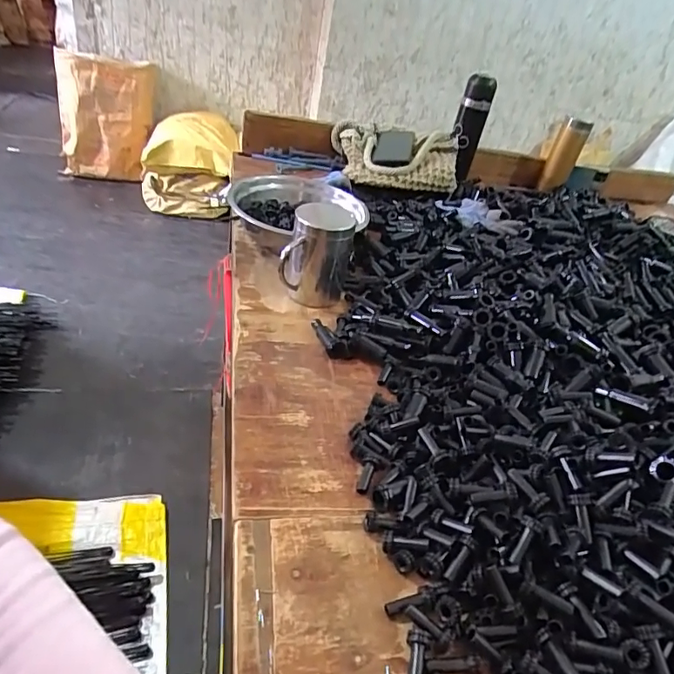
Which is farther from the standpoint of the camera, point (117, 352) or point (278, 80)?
point (278, 80)

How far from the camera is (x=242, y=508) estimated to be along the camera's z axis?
432mm

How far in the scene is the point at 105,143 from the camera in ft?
7.56

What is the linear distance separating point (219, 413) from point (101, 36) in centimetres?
195.3

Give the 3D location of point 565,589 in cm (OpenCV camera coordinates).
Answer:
(16.8, 18.6, 37.4)

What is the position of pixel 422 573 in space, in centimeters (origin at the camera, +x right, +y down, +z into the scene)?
(7.0, 19.4, 41.5)

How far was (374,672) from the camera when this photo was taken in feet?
1.16

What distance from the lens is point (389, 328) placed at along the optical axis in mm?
623

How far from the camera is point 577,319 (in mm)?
637

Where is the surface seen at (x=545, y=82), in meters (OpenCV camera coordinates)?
(1.013, -1.237, 2.461)

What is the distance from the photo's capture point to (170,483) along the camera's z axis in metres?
1.23

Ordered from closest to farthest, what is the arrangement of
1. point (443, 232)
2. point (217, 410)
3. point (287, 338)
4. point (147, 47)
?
point (287, 338) → point (443, 232) → point (217, 410) → point (147, 47)

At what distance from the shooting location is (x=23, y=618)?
30.5cm

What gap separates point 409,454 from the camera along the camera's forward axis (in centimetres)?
48.7

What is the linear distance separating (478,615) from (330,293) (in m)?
0.44

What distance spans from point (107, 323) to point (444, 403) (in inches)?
56.72

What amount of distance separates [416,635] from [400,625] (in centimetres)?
2.2

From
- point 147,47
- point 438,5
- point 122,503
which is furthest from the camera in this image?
point 147,47

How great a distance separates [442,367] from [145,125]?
247.9 cm

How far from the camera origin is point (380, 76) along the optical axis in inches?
93.29

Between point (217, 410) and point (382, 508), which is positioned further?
point (217, 410)

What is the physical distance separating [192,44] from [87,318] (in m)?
1.59

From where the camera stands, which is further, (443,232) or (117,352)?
(117,352)
